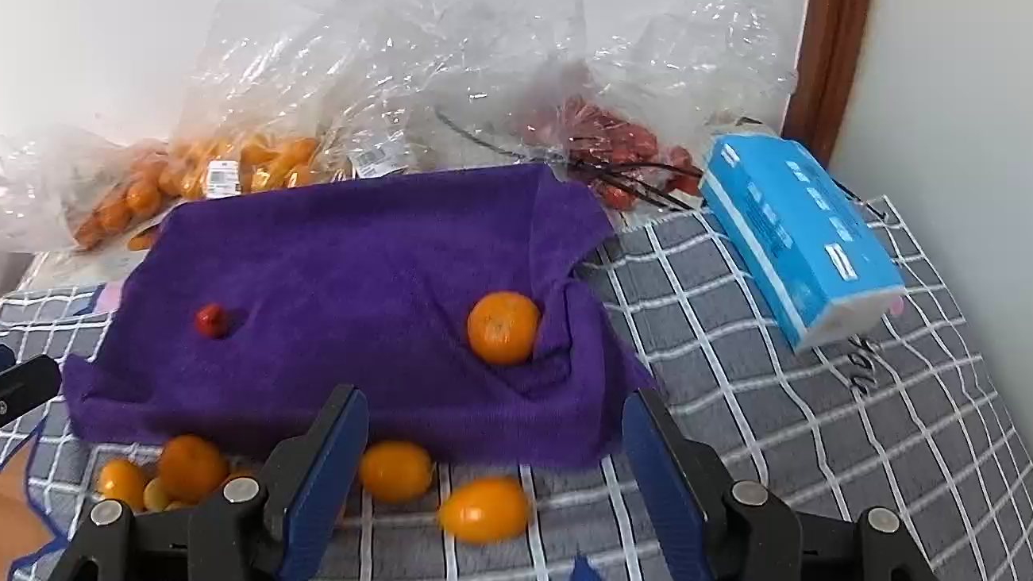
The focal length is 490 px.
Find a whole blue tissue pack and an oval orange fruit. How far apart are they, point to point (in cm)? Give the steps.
Whole blue tissue pack: at (827, 279), depth ≈ 23.6 cm
Oval orange fruit: at (506, 319), depth ≈ 26.5 cm
Offset across the image ≈ 18.7 cm
Depth offset = 26.5 - 23.6 = 2.9 cm
Total distance = sqrt(offset across the image^2 + depth offset^2) = sqrt(18.7^2 + 2.9^2) = 18.9 cm
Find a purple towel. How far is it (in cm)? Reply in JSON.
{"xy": [360, 283], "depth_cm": 33.6}
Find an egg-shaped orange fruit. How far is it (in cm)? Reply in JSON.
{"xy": [487, 509], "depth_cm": 20.2}
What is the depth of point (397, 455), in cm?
22.2
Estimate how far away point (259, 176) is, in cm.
39.8
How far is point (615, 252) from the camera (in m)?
0.341
